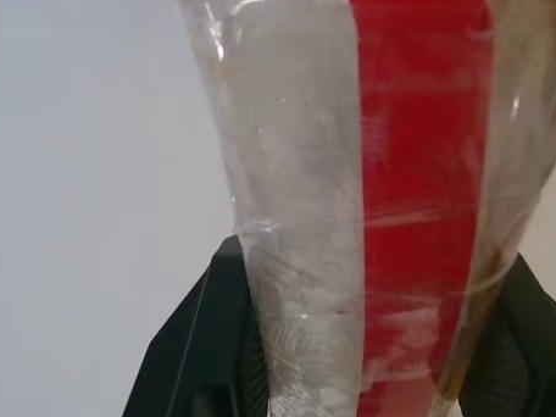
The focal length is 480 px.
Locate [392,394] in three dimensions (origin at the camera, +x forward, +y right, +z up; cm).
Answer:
(7.2, 1.7, -2.8)

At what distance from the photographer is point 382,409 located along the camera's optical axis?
7.4 centimetres

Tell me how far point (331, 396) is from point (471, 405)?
22 millimetres

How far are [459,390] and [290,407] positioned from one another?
0.027 metres

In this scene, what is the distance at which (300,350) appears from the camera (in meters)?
0.071

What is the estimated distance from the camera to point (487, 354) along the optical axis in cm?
6.7

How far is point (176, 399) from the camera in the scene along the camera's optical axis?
6.2cm

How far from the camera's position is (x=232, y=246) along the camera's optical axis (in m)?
0.076

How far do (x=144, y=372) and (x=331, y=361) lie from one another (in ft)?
0.084

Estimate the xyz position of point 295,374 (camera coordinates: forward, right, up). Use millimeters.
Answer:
(74, 3, -25)

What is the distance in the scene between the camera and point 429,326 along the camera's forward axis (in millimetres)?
65

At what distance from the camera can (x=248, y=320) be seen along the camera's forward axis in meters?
0.067

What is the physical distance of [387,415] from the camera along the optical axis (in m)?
0.075
